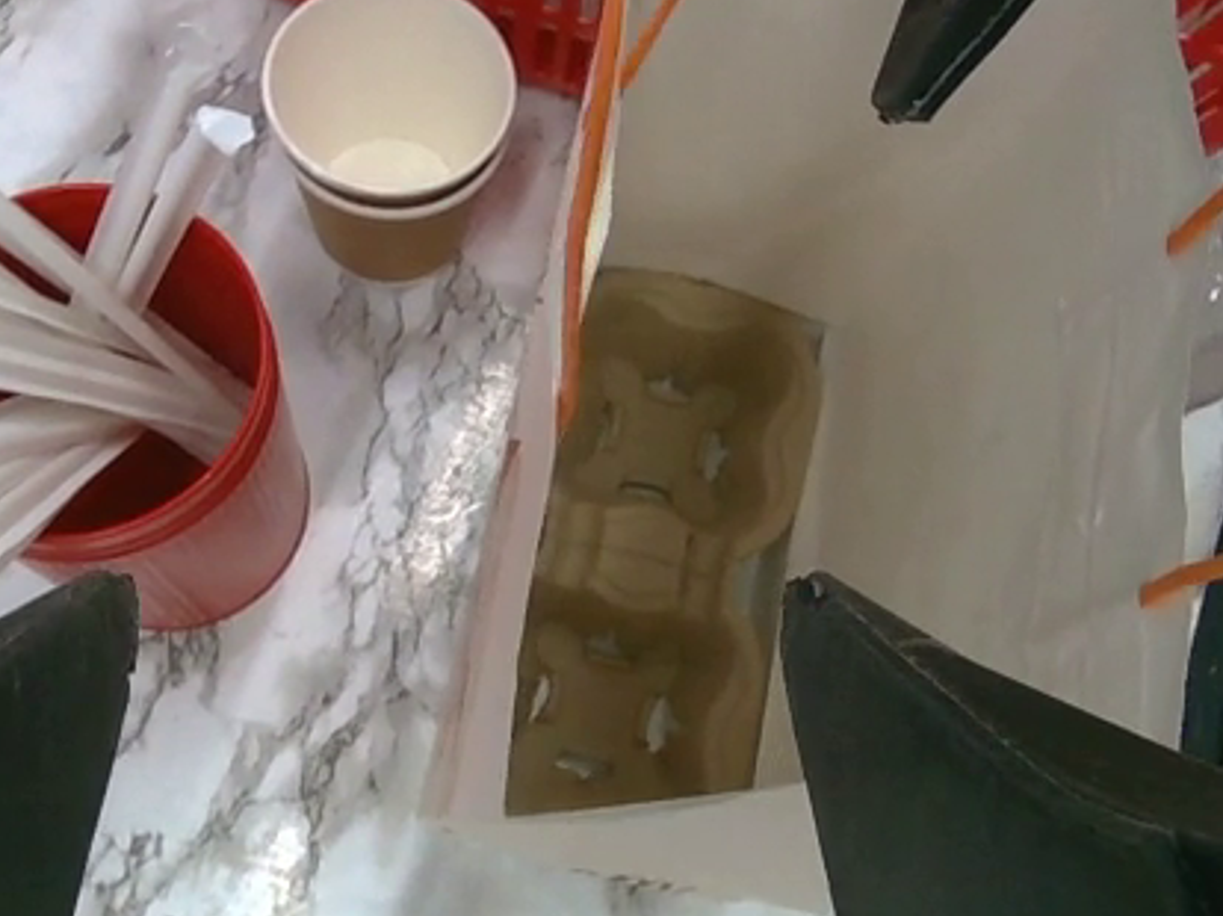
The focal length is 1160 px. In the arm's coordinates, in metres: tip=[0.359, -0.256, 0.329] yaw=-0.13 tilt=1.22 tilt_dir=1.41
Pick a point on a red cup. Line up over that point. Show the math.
Red cup: at (205, 533)
Spot straight below the gripper: (434, 780)
Error right in the picture ~ -0.070 m
Error up in the picture ~ 0.062 m
Picture right, in the arm's axes = (cos(yaw), sin(yaw)) = (cos(-0.13), sin(-0.13)) = (0.992, -0.130)
Picture up, in the arm's axes = (-sin(yaw), cos(yaw)) = (0.130, 0.992)
Move = error right * picture right + error up * picture up = -0.070 * (0.992, -0.130) + 0.062 * (0.130, 0.992) = (-0.061, 0.071) m
Target = tip + move = (0.359, -0.256) + (-0.061, 0.071) = (0.298, -0.185) m
Distance to move = sqrt((-0.061)**2 + 0.071**2) = 0.094 m
Lined up already (within 0.02 m)? 0.094 >= 0.02, so no
